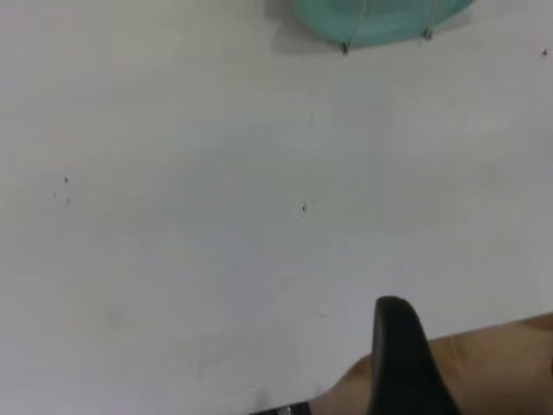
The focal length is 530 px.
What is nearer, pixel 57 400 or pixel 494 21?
pixel 57 400

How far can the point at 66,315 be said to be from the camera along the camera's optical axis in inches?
17.19

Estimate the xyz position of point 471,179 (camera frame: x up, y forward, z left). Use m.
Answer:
(0.031, 0.480, -0.170)

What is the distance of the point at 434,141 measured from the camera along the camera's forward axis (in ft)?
1.62

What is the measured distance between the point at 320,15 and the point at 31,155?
293mm

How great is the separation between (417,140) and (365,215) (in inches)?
3.61

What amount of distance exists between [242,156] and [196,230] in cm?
8.1

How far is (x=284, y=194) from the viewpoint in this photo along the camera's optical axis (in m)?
0.47

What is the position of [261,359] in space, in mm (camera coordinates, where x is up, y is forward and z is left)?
(-117, 426, 17)

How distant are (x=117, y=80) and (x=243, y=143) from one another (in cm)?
14.1

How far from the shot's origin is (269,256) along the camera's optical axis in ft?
1.49

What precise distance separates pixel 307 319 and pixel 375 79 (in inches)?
9.55

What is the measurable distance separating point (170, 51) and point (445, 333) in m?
0.37

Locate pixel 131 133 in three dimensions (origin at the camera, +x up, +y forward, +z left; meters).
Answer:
(0.075, 0.496, 0.141)

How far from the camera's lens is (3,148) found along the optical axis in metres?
0.49

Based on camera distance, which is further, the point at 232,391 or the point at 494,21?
the point at 494,21

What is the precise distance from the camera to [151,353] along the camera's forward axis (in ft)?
1.40

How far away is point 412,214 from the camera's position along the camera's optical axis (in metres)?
0.47

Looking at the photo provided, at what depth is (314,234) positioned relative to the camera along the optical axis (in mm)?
460

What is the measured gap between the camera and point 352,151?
1.602 feet
